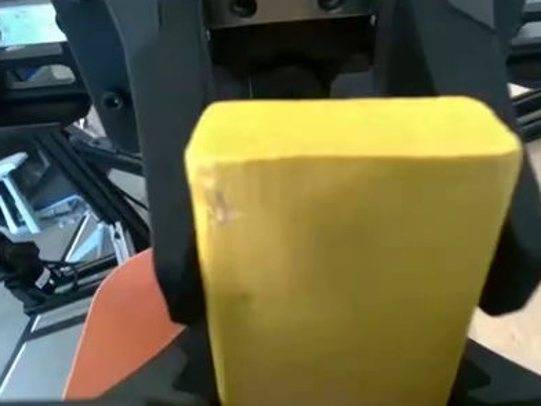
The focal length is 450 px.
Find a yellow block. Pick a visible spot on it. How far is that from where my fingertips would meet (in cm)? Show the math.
Where the fingertips would meet: at (310, 303), depth: about 10.9 cm
Yellow block: at (353, 189), depth: about 4.5 cm
Ahead = object depth - fingertip depth = 4.5 - 10.9 = -6.4 cm
Right of the fingertips: about -0.2 cm
Down from the fingertips: about -2.2 cm
Distance = sqrt(ahead^2 + right^2 + down^2) = sqrt((-6.4)^2 + (-0.2)^2 + (-2.2)^2) = 6.8 cm
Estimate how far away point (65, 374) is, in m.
1.824
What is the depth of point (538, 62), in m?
0.133
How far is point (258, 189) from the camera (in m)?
0.045
